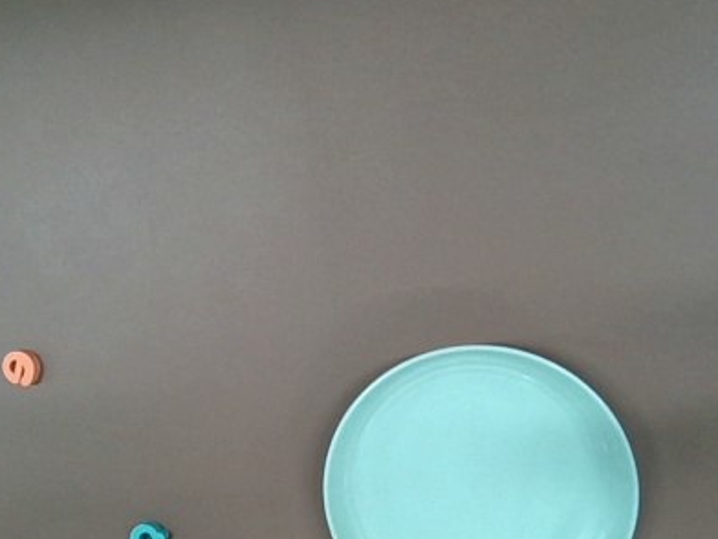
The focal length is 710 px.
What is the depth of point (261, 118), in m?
0.457
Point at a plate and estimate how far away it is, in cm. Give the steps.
Position in the image: (480, 473)
Edges: (329, 520), (632, 459)
Size in pixels = sqrt((632 - 329)**2 + (520 - 459)**2) = 309 px
True size ~ 19.7 cm
Distance = focal length * true size / size in pixels = 710 * 19.7 / 309 = 45.3 cm
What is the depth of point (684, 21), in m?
0.405
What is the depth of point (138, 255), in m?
0.488
